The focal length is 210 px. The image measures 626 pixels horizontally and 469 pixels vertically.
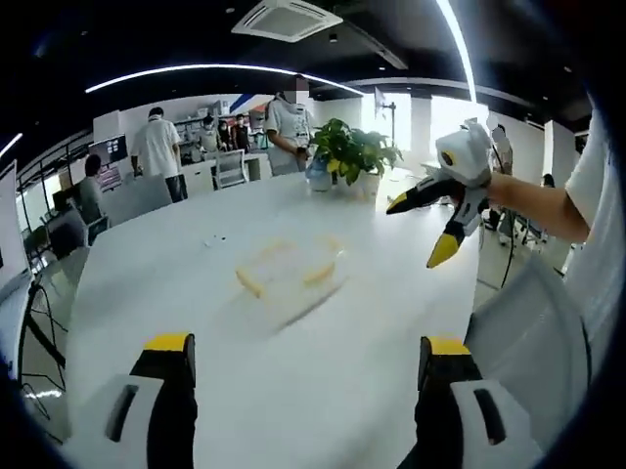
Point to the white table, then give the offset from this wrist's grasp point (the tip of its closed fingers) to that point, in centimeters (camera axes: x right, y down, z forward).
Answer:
[294, 391], offset (-1.6, 12.7, 7.3)

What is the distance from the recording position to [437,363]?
0.224ft

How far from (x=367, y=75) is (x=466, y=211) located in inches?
216.80

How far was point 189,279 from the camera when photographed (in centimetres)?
37.6

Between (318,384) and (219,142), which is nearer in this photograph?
(318,384)

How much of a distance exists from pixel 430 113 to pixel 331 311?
17.399 feet

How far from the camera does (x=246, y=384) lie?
201mm

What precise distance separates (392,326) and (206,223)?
2.049ft

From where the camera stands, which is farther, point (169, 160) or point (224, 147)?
point (224, 147)

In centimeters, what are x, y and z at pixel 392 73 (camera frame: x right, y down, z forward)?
(194.6, -398.5, 342.1)

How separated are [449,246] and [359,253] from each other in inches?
10.50

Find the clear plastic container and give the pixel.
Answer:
(289, 273)

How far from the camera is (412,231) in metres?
0.58

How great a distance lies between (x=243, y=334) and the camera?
0.890ft

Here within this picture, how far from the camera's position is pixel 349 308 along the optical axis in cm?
32.4

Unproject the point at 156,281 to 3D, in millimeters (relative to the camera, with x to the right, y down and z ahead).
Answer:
(-341, 90, 360)

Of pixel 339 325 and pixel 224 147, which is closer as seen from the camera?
pixel 339 325

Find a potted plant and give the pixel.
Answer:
[352,155]

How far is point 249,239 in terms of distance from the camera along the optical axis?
1.740ft

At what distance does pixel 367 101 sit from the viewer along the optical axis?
4.66 m
